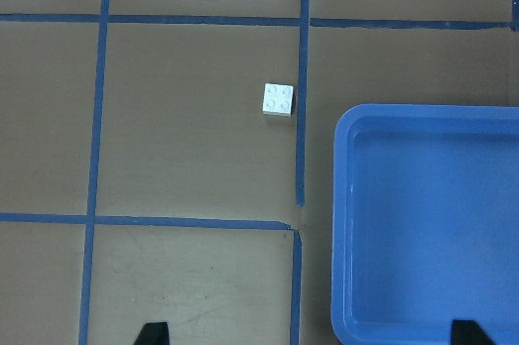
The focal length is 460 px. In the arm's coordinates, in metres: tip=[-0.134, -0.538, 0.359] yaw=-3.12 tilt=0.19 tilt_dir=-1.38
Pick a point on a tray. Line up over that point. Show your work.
Tray: at (462, 203)
Spot straight below the gripper: (299, 237)
Gap right in the picture: about 0.187 m
Gap up in the picture: about 0.037 m
Picture right, in the arm's axes = (cos(yaw), sin(yaw)) = (cos(-3.12), sin(-3.12)) = (-1.000, -0.022)
Picture up, in the arm's axes = (-sin(yaw), cos(yaw)) = (0.022, -1.000)
Move = gap right * picture right + gap up * picture up = 0.187 * (-1.000, -0.022) + 0.037 * (0.022, -1.000) = (-0.186, -0.041) m
Target = tip + move = (-0.134, -0.538) + (-0.186, -0.041) = (-0.320, -0.579) m
Distance to move = sqrt((-0.186)^2 + (-0.041)^2) = 0.190 m
Lined up to begin with (within 0.02 m)? 0.190 >= 0.02, so no
